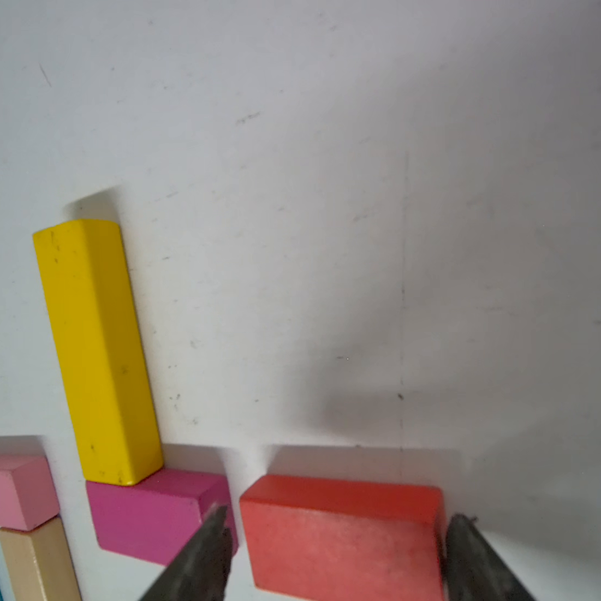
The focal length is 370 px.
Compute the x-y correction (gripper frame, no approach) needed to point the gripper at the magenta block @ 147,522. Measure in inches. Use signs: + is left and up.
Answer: 2.8, -1.3
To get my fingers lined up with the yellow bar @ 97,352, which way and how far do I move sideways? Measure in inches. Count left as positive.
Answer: 3.4
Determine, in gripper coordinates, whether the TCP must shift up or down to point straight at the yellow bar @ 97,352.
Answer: up
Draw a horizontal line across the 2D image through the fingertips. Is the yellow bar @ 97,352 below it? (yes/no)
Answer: no
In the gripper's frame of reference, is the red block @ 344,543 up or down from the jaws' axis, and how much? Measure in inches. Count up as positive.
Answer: -0.2
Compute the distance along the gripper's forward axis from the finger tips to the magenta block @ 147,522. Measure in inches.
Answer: 1.1
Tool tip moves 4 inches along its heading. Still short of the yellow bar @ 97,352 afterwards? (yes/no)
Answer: no
